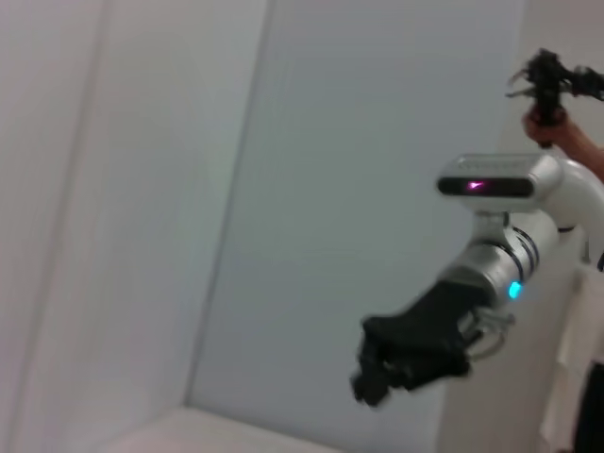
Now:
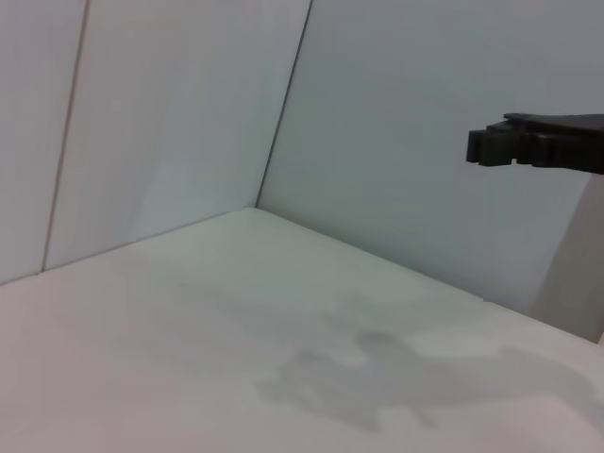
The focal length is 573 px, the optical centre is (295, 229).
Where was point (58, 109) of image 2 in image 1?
[23, 373]
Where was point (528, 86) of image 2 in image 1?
[391, 290]
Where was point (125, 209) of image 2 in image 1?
[72, 439]
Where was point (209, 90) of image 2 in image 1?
[140, 327]
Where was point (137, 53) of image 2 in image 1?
[82, 317]
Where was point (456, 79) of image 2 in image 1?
[338, 289]
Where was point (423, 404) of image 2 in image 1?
out of view
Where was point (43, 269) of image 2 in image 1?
out of view
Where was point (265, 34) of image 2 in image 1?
[184, 274]
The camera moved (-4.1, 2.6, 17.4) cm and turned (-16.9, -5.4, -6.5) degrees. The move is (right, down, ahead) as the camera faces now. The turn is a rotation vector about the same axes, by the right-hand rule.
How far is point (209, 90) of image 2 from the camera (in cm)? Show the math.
Same point in image 1: (140, 327)
Lens distortion: small
Corrected for the turn = (140, 327) rotated by (16.9, 5.4, 6.5) degrees = (197, 142)
Shift in y = 142 - 90 = 52 px
Pixels from centre = 142 - 229 = -87 px
Depth = (focal length * move down - pixels from centre * move ahead) / shift = (573 * 2.6 - (-87) * 17.4) / 52 = (1489.8 - (-1513.8)) / 52 = 3003.6 / 52 = 57.8 cm
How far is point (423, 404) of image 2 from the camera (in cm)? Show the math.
Same point in image 1: out of view, so can't triangulate
Depth: about 44.8 cm
